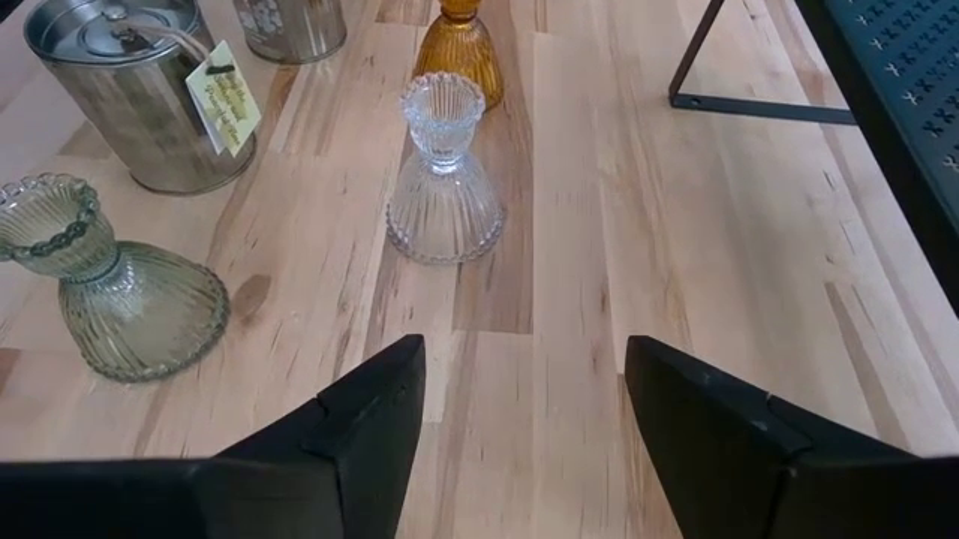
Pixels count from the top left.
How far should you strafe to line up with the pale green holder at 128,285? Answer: Left 16.8 centimetres
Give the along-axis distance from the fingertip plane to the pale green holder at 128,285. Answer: 9.9 centimetres
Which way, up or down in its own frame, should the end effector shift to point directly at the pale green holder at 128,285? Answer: Down
